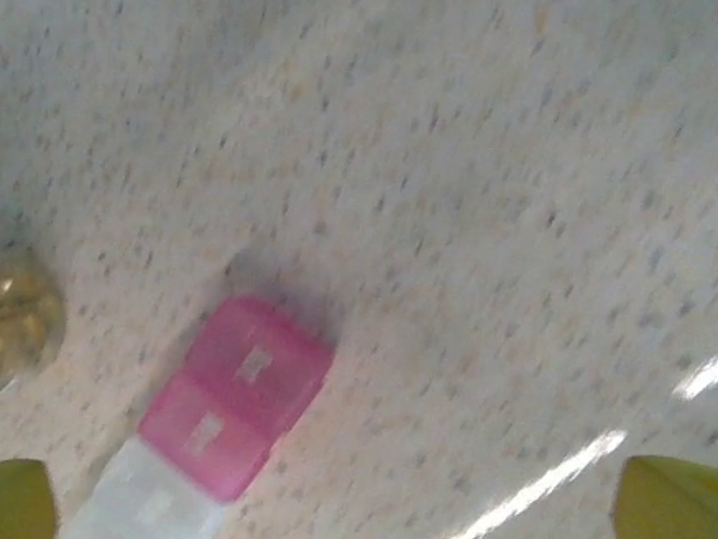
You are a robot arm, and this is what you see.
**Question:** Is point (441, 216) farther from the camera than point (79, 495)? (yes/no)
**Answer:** no

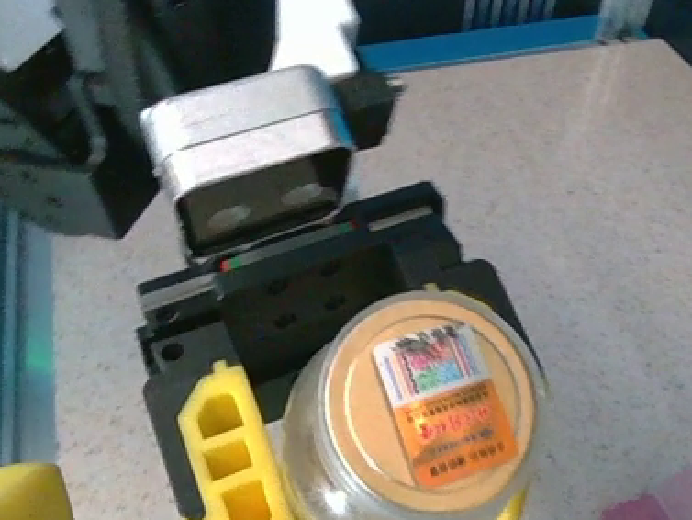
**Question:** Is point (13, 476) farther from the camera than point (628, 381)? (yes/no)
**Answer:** no

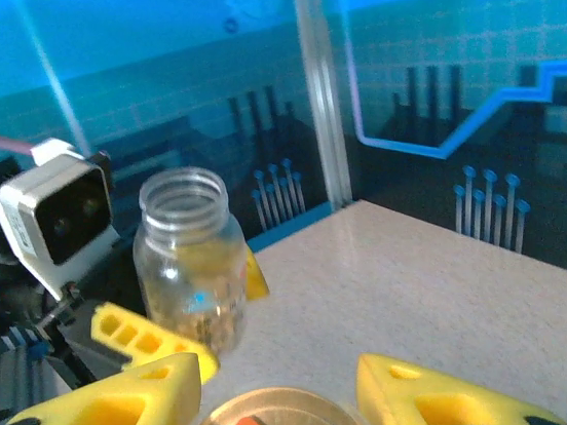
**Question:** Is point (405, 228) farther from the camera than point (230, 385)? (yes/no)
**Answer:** yes

